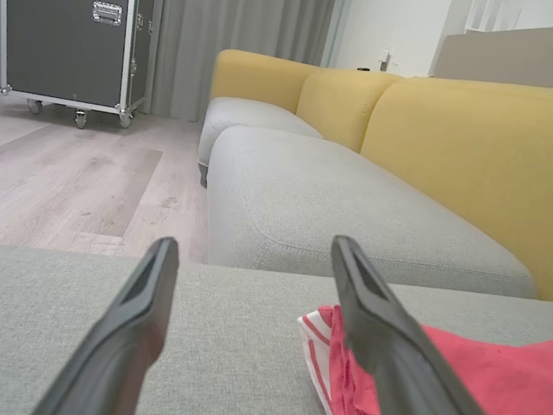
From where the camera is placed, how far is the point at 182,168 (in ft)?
6.714

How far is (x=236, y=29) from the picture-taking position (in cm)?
338.0

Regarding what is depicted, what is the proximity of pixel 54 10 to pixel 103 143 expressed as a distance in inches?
31.45

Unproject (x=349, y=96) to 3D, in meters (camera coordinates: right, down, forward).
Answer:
(0.342, -0.524, 1.892)

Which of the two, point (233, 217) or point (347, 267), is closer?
point (347, 267)

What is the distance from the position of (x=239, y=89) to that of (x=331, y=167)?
1879 millimetres

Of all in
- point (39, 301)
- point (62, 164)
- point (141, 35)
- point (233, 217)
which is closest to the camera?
point (39, 301)

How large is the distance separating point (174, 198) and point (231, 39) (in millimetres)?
2276

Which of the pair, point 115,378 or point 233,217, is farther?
point 233,217

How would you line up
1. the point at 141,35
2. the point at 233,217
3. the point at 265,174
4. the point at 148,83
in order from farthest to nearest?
the point at 148,83, the point at 141,35, the point at 265,174, the point at 233,217

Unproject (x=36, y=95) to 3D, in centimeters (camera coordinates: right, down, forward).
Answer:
(-144.4, -67.4, 226.7)

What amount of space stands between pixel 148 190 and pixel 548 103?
53.95 inches

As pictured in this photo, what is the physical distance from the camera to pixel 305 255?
0.604m

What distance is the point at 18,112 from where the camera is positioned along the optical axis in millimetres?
2416

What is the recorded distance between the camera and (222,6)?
3.299 metres

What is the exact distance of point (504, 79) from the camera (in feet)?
4.649

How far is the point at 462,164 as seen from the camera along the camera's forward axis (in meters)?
1.054

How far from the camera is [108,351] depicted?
0.218 ft

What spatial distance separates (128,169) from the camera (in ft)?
5.982

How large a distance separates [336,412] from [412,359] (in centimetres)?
16.9

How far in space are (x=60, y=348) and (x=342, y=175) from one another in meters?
0.814

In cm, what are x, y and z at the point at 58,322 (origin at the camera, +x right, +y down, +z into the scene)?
(-15.6, 8.2, 26.7)
